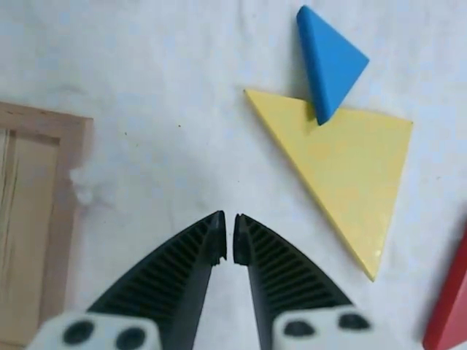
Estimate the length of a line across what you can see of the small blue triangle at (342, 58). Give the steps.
Physical size ≈ 2.5 cm
Edge pixels: (305, 66), (364, 54)
Size in pixels = √((364 - 305)² + (66 - 54)²) = 60 px
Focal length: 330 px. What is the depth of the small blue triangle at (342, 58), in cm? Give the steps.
Distance = focal length × physical size / size in pixels = 330 × 2.5 / 60 = 13.8 cm
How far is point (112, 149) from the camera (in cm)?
14.3
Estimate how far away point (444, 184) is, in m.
0.15
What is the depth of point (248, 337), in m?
0.16
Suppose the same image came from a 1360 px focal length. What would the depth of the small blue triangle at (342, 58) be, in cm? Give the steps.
Distance = focal length × physical size / size in pixels = 1360 × 2.5 / 60 = 56.7 cm
